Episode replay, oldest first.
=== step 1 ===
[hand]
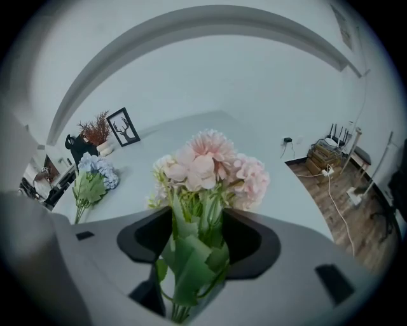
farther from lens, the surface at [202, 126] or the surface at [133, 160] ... surface at [202, 126]
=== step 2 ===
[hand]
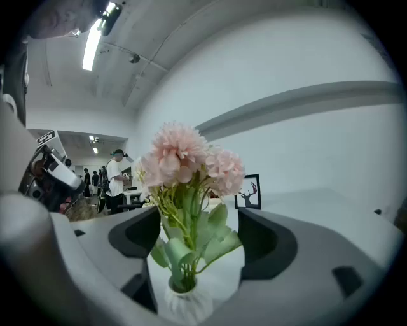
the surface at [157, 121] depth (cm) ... 148.0
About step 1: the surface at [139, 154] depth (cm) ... 33.1
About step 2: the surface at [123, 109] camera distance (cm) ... 202.9
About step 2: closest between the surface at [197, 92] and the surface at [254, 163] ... surface at [254, 163]
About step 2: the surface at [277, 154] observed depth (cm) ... 62.5
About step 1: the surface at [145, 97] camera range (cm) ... 58.9
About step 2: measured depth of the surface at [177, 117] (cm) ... 114.2
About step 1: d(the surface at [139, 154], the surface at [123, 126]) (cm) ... 27.5
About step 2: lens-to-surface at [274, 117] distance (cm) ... 63.4
